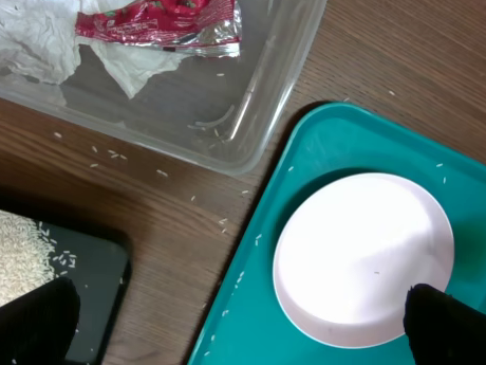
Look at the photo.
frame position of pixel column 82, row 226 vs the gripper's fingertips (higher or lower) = higher
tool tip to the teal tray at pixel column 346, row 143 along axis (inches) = 9.5
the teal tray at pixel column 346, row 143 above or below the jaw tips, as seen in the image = above
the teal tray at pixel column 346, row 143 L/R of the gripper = right
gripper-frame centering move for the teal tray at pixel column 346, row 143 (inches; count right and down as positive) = [3.9, 1.8]
